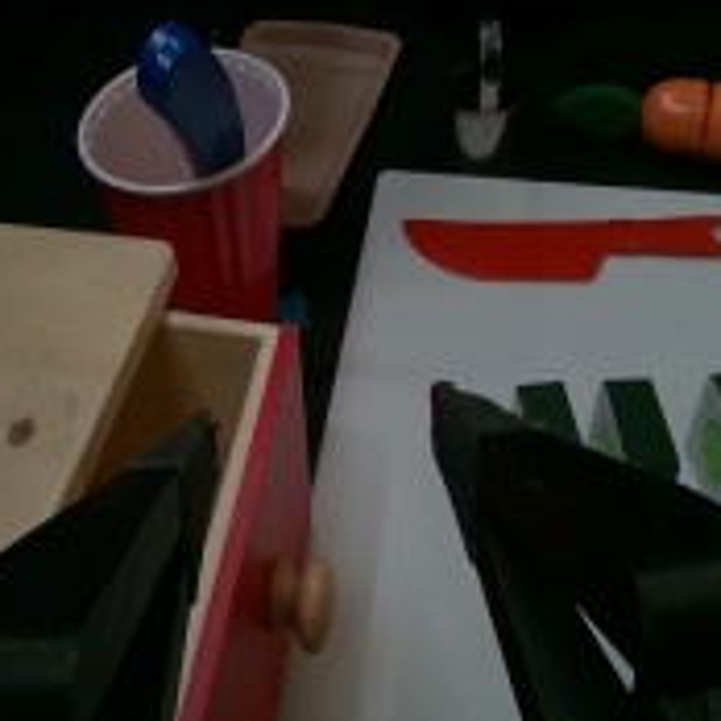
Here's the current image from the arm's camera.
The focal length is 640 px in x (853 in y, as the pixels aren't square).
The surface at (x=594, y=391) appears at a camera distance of 31.4cm.
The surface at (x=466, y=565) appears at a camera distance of 26.7cm.
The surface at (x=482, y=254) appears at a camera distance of 37.1cm.
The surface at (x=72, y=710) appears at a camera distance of 6.8cm.
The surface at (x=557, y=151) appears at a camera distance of 42.7cm.
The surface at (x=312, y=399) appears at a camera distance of 32.0cm.
